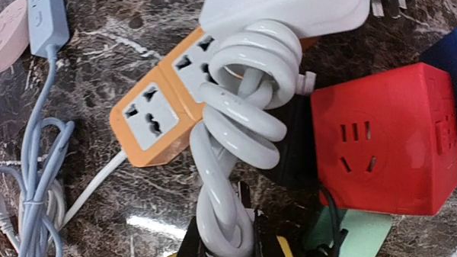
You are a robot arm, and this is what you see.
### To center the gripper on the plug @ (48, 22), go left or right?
Left

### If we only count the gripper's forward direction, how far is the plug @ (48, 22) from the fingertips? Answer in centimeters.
Approximately 16.2 cm

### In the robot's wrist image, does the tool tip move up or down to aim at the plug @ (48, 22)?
Up

